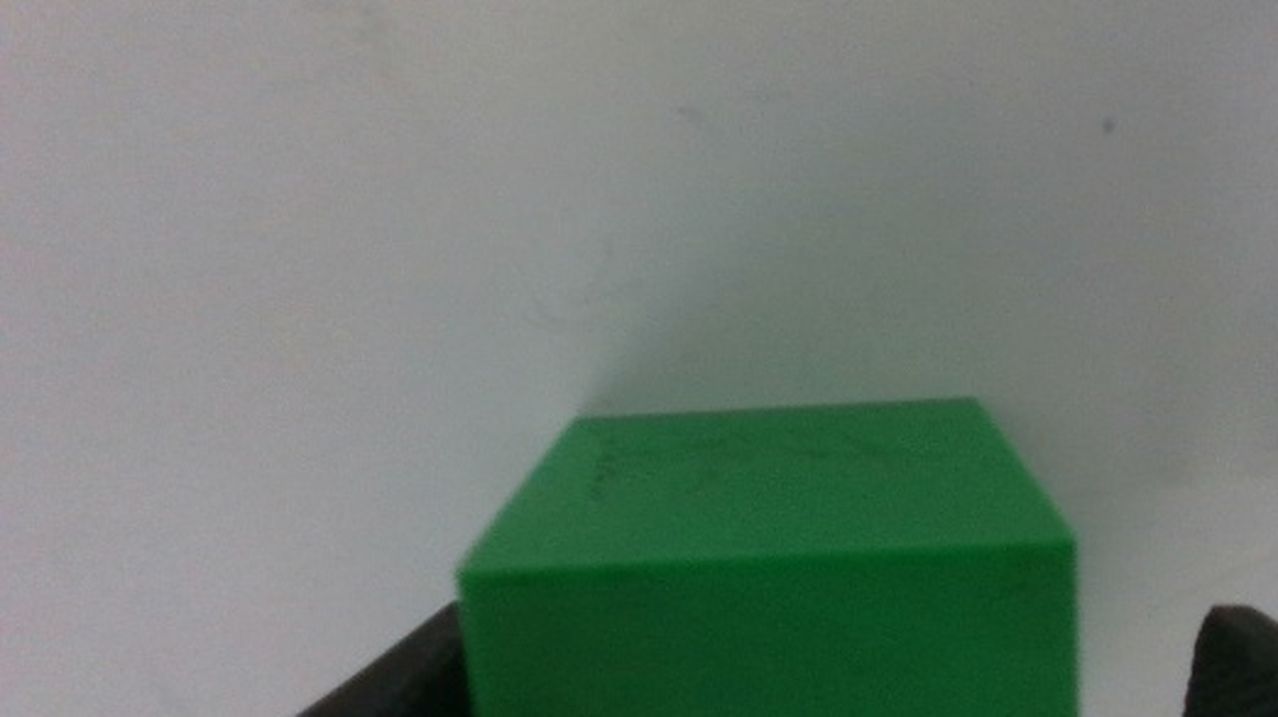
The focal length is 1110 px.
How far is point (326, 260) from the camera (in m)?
0.137
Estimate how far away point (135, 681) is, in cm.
15.0
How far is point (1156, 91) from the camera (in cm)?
13.4
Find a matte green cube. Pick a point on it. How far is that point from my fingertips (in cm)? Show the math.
Where the fingertips would meet: pixel (845, 696), depth ≈ 11.9 cm
Matte green cube: pixel (769, 620), depth ≈ 9.3 cm
Ahead = object depth - fingertip depth = 9.3 - 11.9 = -2.6 cm
Right of the fingertips ≈ -0.8 cm
Down from the fingertips ≈ -1.3 cm
Straight-line distance = √(ahead² + right² + down²) = √((-2.6)² + (-0.8)² + (-1.3)²) = 3.0 cm
